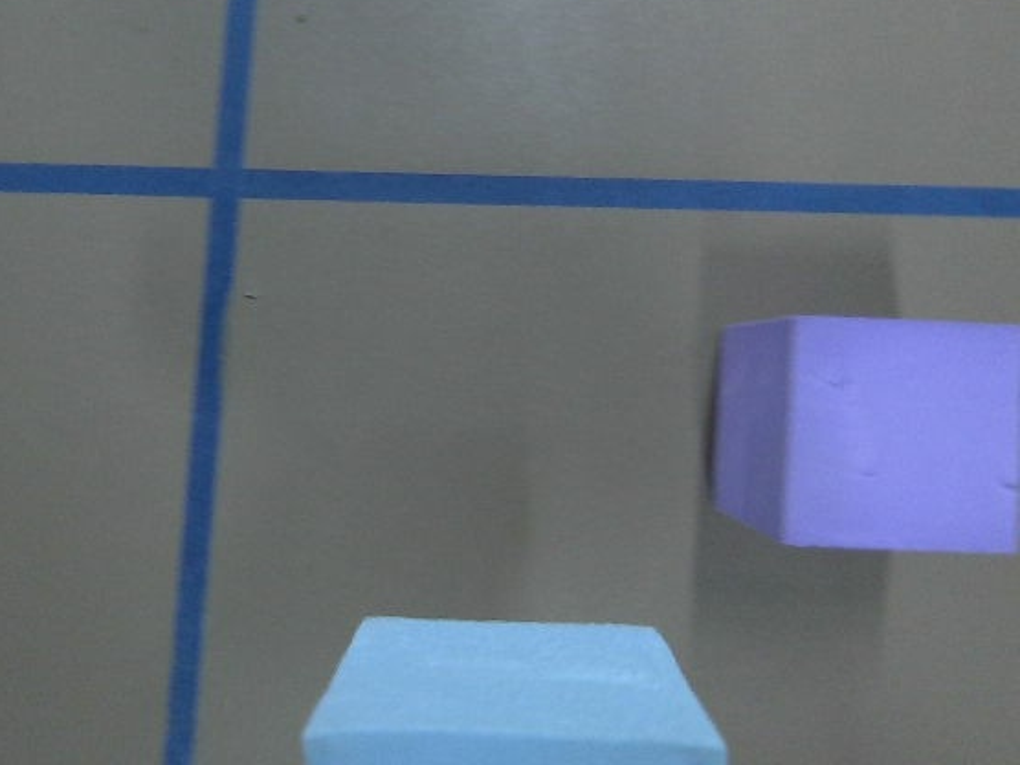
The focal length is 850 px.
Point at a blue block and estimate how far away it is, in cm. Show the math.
Position in the image: (426, 692)
Edges: (327, 691), (690, 691)
Size in the image = 690 - 327 = 363 px
Actual size: about 5.8 cm
Distance from the camera = focal length * actual size / size in the image = 850 * 5.8 / 363 = 13.6 cm
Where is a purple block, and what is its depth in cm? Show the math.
Position in the image: (870, 430)
Edges: (863, 548), (872, 319)
Size in the image = sqrt((872 - 863)^2 + (548 - 319)^2) = 229 px
Actual size: about 5.9 cm
Distance from the camera = focal length * actual size / size in the image = 850 * 5.9 / 229 = 21.9 cm
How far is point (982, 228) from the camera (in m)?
0.280
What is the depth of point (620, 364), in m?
0.279
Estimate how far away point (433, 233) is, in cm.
28.3
